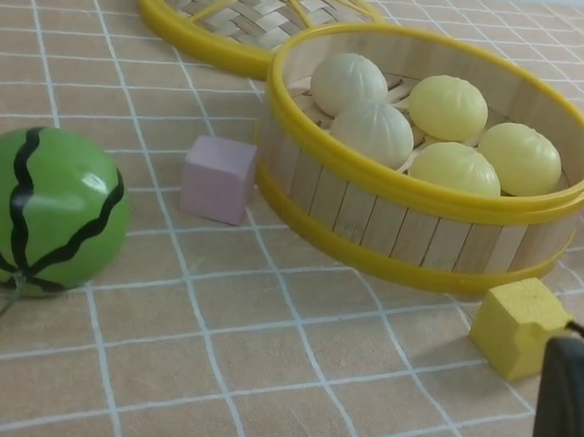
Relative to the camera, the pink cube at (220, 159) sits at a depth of 42.5 cm.
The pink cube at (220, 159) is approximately 3.9 cm in width.
